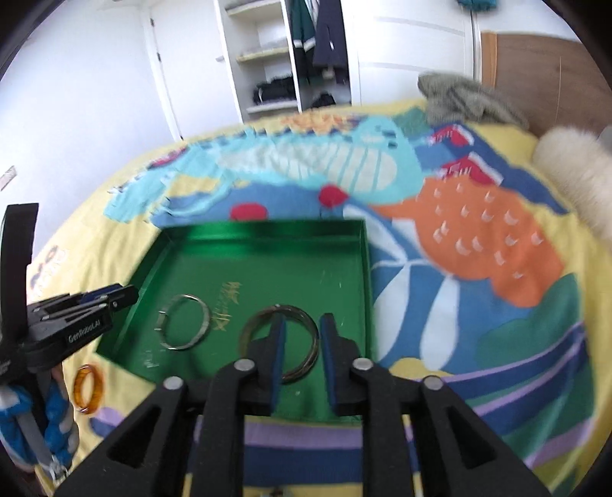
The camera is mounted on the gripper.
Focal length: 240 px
depth margin the spot at [342, 335] over the spot at [267, 424]: 5 cm
depth of the spot at [160, 183]: 54 cm
farther object (the spot at [170, 438] | the spot at [193, 127]): the spot at [193, 127]
depth to the spot at [358, 91]: 104 cm
